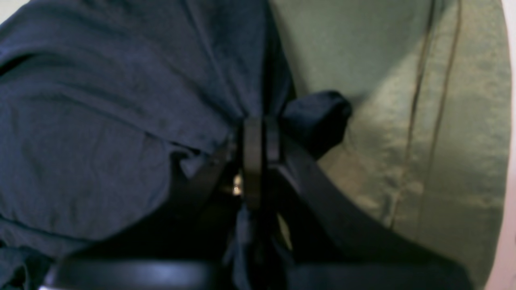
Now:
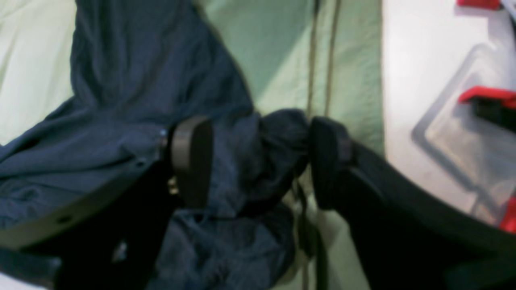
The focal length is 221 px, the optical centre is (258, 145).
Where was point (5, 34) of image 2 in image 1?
out of view
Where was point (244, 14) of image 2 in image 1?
[304, 20]
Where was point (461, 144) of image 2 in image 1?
out of view
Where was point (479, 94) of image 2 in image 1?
out of view
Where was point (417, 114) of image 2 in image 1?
out of view
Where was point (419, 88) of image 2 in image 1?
out of view
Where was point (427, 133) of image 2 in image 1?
out of view
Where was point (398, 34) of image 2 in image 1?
out of view
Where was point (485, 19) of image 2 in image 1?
out of view
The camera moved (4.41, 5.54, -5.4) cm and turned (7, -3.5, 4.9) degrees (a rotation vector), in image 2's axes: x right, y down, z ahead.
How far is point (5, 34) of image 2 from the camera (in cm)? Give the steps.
In image 1: out of view, so can't triangulate
Depth ~ 32.1 cm
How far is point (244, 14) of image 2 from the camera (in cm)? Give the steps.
In image 1: (304, 20)
Lens distortion: small
Without the rotation = (304, 20) rotated by (-7, 3.5, -4.9) degrees = (306, 48)
Parallax in x = 306 - 244 = 62 px
Pixels from centre = 306 - 258 = 48 px
Depth = (focal length * move right - pixels from centre * move ahead) / parallax = (221 * 4.41 - 48 * (-5.4)) / 62 = (974.61 - (-259.2)) / 62 = 1233.81 / 62 = 19.9 cm
